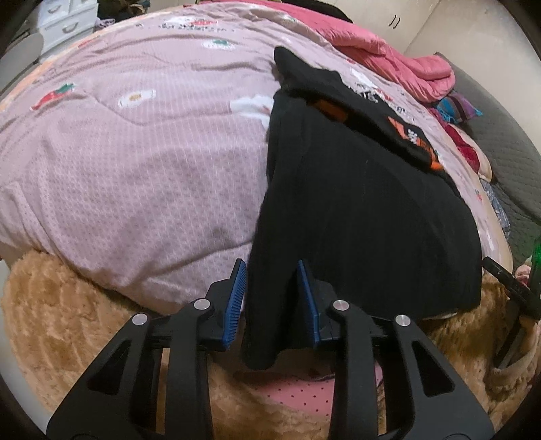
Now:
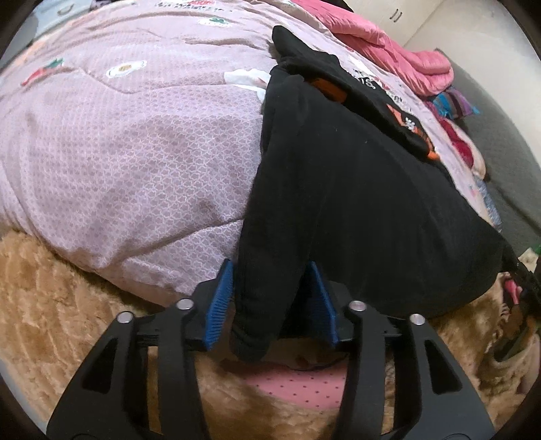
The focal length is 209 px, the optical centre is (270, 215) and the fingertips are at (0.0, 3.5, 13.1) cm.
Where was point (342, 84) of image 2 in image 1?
[343, 105]
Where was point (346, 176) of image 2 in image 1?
[347, 196]
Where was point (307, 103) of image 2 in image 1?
[309, 128]
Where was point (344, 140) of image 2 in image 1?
[345, 161]
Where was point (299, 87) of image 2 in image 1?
[301, 112]
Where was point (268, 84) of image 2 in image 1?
[272, 110]
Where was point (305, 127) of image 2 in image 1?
[307, 152]
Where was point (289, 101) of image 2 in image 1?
[293, 127]
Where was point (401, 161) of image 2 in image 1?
[402, 177]
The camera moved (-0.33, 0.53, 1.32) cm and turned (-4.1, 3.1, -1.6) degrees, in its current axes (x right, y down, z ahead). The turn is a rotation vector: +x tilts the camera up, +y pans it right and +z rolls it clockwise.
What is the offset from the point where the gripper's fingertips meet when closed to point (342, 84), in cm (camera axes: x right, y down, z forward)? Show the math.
In image 1: (343, 105)
Lens distortion: too large to triangulate
Depth ≈ 20.3 cm
Right of the camera ≈ 8.7 cm
Down from the camera ≈ -15.6 cm
From the fingertips = (right, down, depth) - fingertips = (8.7, -15.6, 20.3) - (0.0, 3.5, 13.1) = (8.7, -19.1, 7.2) cm
Would closing now pinch that exact spot? no
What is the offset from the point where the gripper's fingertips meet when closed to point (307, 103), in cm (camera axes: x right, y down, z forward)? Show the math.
In image 1: (309, 128)
Lens distortion: too large to triangulate
Depth ≈ 15.6 cm
Right of the camera ≈ 3.1 cm
Down from the camera ≈ -9.5 cm
From the fingertips = (right, down, depth) - fingertips = (3.1, -9.5, 15.6) - (0.0, 3.5, 13.1) = (3.1, -13.0, 2.5) cm
Would closing now pinch that exact spot? no
